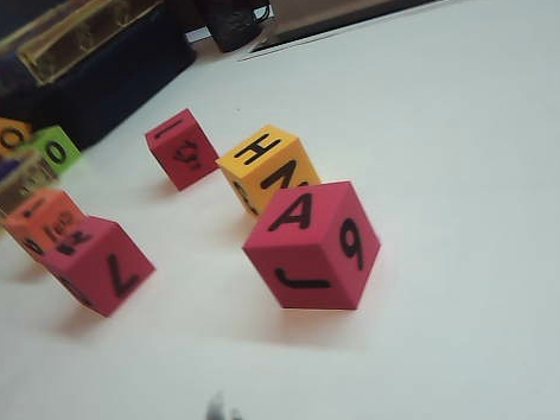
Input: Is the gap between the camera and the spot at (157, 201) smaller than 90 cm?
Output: Yes
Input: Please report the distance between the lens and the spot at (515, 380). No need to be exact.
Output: About 22 cm from the camera.
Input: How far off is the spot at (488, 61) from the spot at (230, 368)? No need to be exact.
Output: My estimate is 32 cm.
